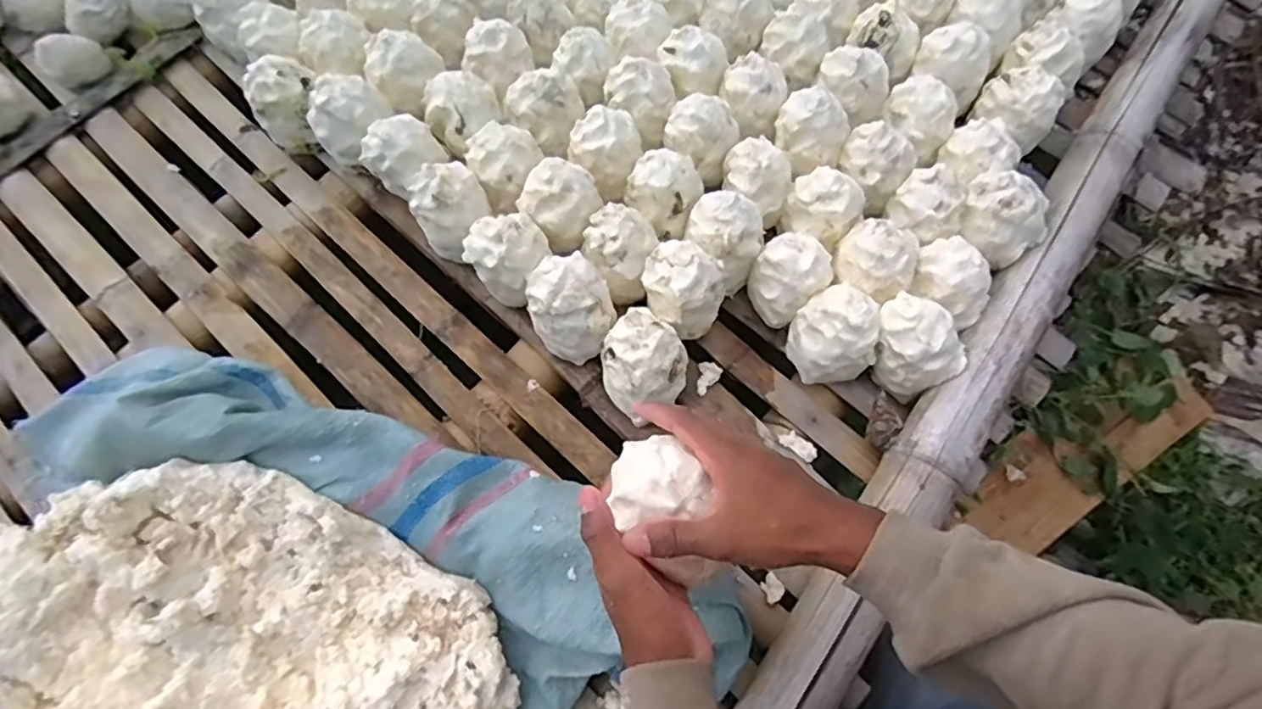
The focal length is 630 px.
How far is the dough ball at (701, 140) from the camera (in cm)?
72.2
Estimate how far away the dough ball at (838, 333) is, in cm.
66.1
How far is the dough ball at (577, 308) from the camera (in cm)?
66.2
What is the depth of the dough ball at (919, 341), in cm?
63.5
